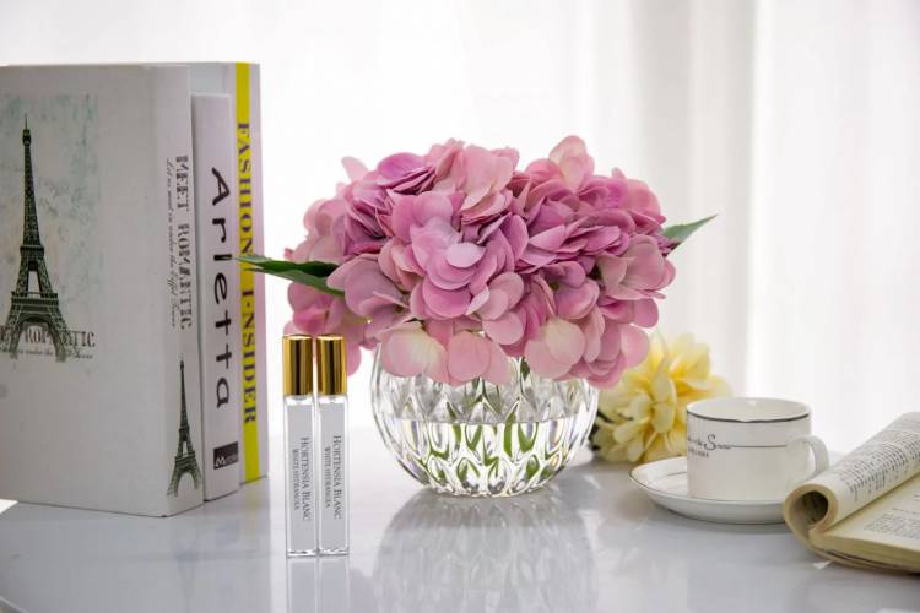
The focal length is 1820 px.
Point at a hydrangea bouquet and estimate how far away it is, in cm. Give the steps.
Location: (486, 265)
Edges: (243, 258), (674, 269)
Apparent size = sqrt((674 - 243)^2 + (269 - 258)^2) = 431 px
Real size ≈ 26.7 cm
Depth = focal length * real size / apparent size = 1820 * 26.7 / 431 = 112.7 cm
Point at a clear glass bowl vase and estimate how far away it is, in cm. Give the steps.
Location: (483, 428)
Edges: (378, 426), (589, 430)
Apparent size = sqrt((589 - 378)^2 + (430 - 426)^2) = 211 px
Real size ≈ 13.7 cm
Depth = focal length * real size / apparent size = 1820 * 13.7 / 211 = 118.2 cm
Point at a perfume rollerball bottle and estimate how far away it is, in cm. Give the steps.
Location: (299, 445)
Edges: (297, 335), (302, 553)
Apparent size = sqrt((302 - 297)^2 + (553 - 335)^2) = 218 px
Real size ≈ 13.3 cm
Depth = focal length * real size / apparent size = 1820 * 13.3 / 218 = 111.0 cm
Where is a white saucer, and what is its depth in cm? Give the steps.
Location: (698, 508)
Edges: (629, 472), (780, 522)
Apparent size = sqrt((780 - 629)^2 + (522 - 472)^2) = 159 px
Real size ≈ 10.2 cm
Depth = focal length * real size / apparent size = 1820 * 10.2 / 159 = 116.8 cm
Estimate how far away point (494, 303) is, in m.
1.101
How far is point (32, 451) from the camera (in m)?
1.227
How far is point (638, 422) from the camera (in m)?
1.281
